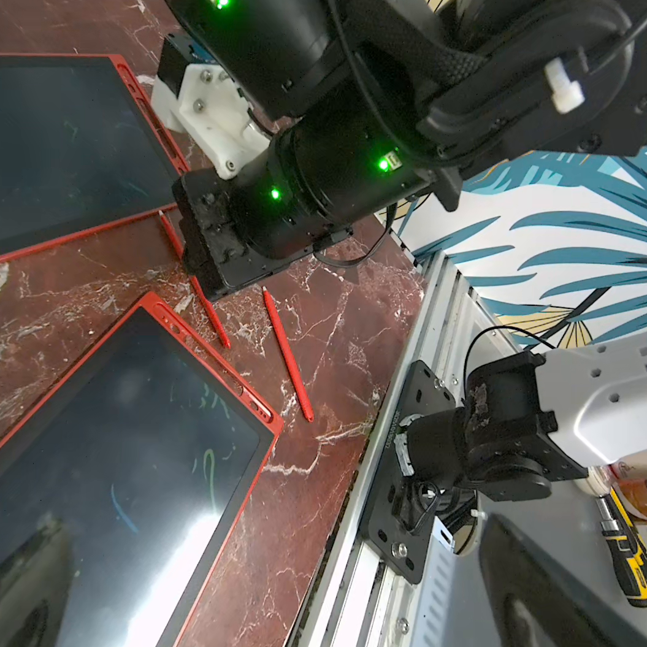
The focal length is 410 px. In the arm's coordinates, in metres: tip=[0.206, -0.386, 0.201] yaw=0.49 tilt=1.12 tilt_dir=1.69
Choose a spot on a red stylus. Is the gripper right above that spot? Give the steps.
Red stylus: at (274, 317)
Where the gripper would land: (73, 547)
Gap right in the picture ≈ 0.131 m
Gap up in the picture ≈ 0.168 m
Picture right, in the arm's axes = (cos(yaw), sin(yaw)) = (cos(0.49), sin(0.49)) = (0.882, 0.471)
Picture up, in the arm's axes = (-sin(yaw), cos(yaw)) = (-0.471, 0.882)
Move = gap right × picture right + gap up × picture up = 0.131 × (0.882, 0.471) + 0.168 × (-0.471, 0.882) = (0.036, 0.210) m
New position = tip + move = (0.206, -0.386) + (0.036, 0.210) = (0.242, -0.176) m
Distance to move = √(0.036² + 0.210²) = 0.213 m
Lined up (within 0.02 m)? 0.213 ≥ 0.02, so no
